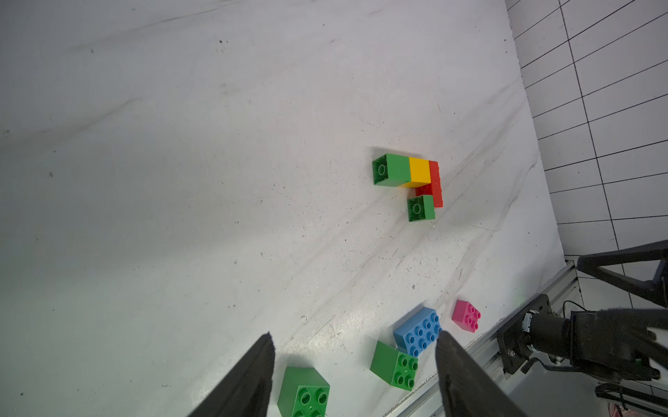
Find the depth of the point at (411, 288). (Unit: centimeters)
About 32.7 centimeters.
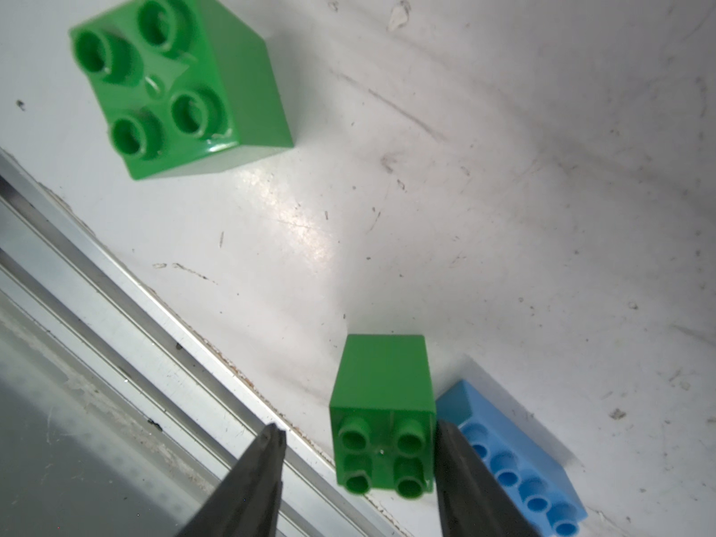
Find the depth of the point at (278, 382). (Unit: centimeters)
About 13.7 centimeters.
